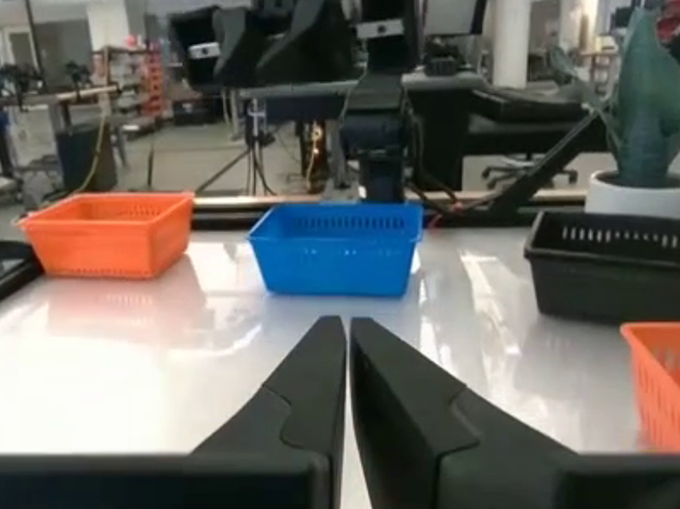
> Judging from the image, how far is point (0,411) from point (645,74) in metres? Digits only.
0.640
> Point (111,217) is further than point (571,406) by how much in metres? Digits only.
0.338
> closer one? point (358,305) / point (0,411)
point (0,411)
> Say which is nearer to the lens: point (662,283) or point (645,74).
point (662,283)
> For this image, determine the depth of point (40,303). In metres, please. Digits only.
0.582
